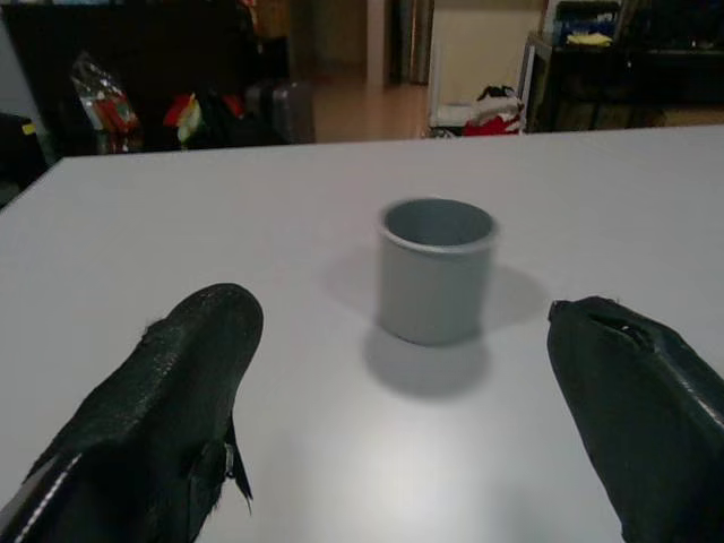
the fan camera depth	no fan in view
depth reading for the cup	28 centimeters
